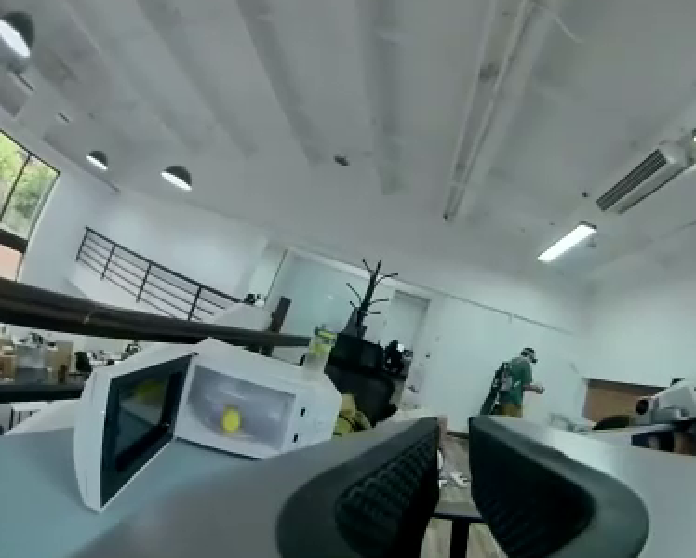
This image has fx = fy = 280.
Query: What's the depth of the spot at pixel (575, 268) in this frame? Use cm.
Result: approximately 367.1 cm
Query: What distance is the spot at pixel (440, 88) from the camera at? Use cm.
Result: approximately 234.4 cm
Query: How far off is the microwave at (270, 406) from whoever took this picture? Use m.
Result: approximately 0.891 m
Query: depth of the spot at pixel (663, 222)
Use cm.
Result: approximately 138.9 cm
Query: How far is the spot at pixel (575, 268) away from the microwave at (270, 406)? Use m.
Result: approximately 4.925 m
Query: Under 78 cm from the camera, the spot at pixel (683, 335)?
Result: no
